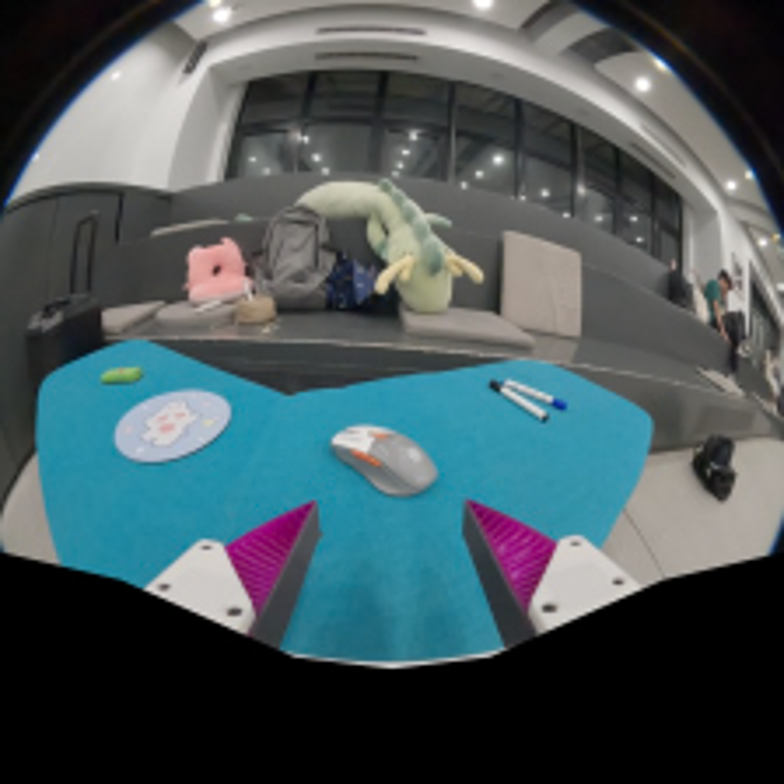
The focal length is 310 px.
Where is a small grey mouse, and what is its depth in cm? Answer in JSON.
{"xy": [390, 460], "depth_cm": 30.5}
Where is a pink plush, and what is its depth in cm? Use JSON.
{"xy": [215, 271], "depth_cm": 112.5}
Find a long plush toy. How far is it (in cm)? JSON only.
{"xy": [421, 267], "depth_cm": 98.5}
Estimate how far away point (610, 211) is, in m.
2.39
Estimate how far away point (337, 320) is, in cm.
105.6
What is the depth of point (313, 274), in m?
1.11
